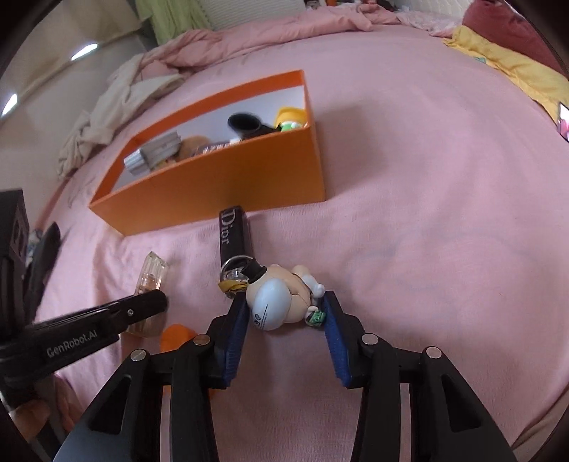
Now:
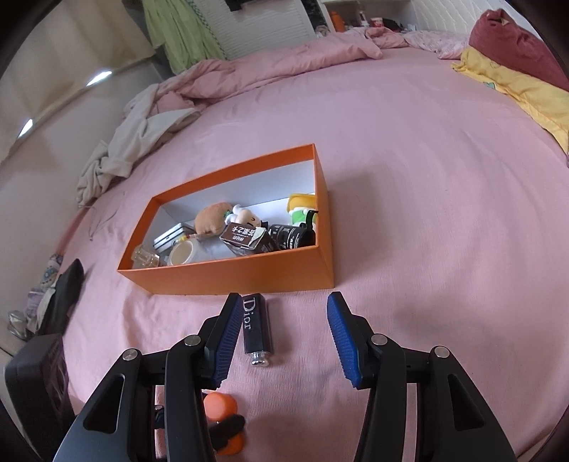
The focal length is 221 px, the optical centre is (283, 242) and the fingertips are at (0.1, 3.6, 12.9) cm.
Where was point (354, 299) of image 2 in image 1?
[349, 207]
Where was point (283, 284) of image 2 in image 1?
[268, 198]
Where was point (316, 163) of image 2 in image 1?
[305, 88]
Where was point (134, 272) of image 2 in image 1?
[107, 202]
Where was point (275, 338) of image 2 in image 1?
[258, 254]
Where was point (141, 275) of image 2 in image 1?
[114, 208]
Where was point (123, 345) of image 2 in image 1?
[91, 294]
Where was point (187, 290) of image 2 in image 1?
[161, 222]
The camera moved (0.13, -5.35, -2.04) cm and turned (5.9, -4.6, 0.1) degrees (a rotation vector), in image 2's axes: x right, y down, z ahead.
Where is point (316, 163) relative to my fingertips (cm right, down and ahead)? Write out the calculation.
In image 1: (305, 88)
Lens distortion: too large to triangulate
Estimated depth ≈ 18.0 cm
Right of the camera ≈ 2.8 cm
Down from the camera ≈ -6.8 cm
From the fingertips = (right, down, depth) − fingertips = (2.8, -6.8, 18.0) − (0.1, 3.6, 12.9) = (2.7, -10.4, 5.1) cm
Is that point where the fingertips would close? no
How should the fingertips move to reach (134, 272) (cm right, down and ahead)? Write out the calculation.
In image 1: (107, 202)
Lens distortion: too large to triangulate
Estimated depth ≈ 19.6 cm
Right of the camera ≈ -16.0 cm
Down from the camera ≈ 3.2 cm
From the fingertips = (right, down, depth) − fingertips = (-16.0, 3.2, 19.6) − (0.1, 3.6, 12.9) = (-16.1, -0.4, 6.7) cm
Is that point where the fingertips would close? no
